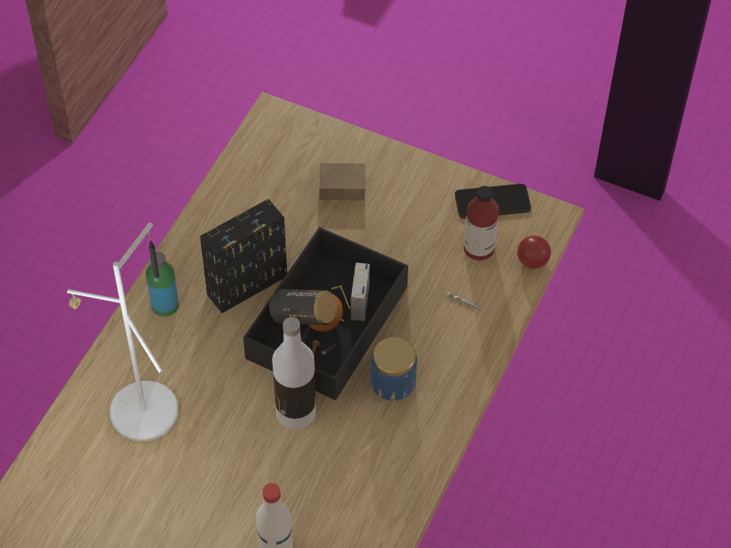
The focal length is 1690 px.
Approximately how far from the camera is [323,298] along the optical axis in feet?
10.482

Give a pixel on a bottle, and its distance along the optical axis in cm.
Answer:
(273, 520), 290.6 cm

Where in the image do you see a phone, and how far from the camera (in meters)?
(502, 197), 3.515 meters

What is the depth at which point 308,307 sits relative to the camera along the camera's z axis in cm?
319.1

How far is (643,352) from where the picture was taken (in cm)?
430.9

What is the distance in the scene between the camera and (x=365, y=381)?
3262 mm

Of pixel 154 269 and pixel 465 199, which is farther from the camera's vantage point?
pixel 465 199

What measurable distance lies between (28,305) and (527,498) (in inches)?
54.23

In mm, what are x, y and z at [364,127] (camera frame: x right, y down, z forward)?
(-3, -410, 4736)

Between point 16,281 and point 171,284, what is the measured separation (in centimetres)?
126.7

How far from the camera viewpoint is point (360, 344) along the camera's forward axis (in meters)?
3.243

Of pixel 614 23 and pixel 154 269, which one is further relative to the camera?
pixel 614 23

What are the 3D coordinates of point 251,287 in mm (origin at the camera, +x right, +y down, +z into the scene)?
(-225, 28, 3351)

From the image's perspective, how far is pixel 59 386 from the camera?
13.903 feet

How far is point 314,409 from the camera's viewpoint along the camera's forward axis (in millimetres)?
3190

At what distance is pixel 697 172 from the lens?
4.651 m

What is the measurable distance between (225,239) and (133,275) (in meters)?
1.275

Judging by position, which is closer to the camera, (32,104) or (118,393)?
(118,393)

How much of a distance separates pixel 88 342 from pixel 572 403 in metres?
1.235
